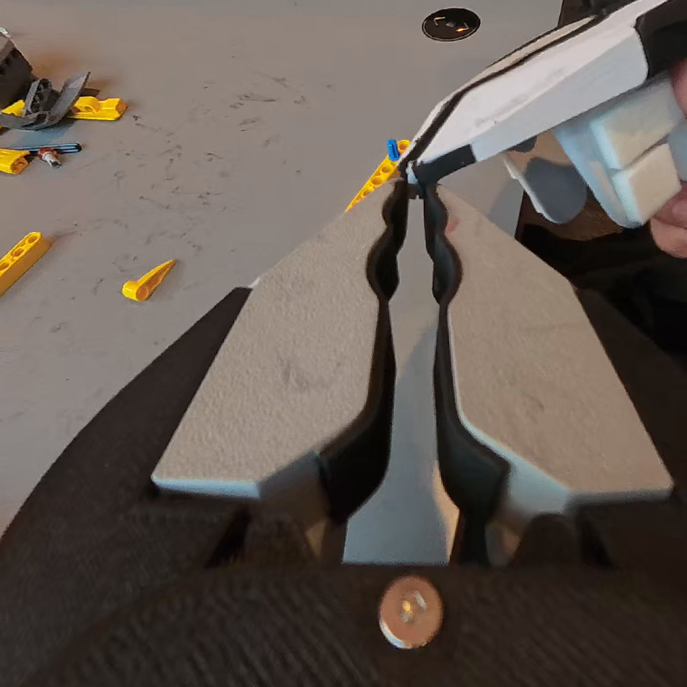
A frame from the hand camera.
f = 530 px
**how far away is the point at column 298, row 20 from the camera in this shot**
320 millimeters

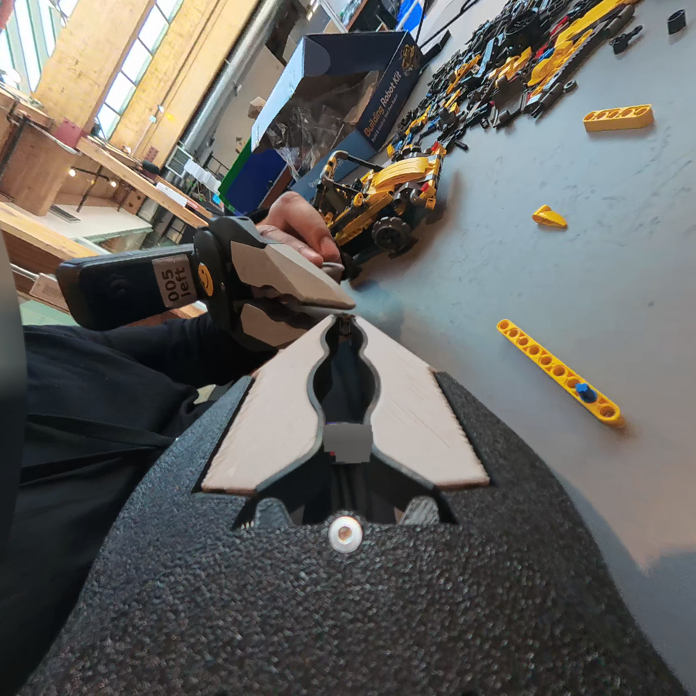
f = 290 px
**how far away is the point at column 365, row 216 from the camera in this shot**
303 millimeters

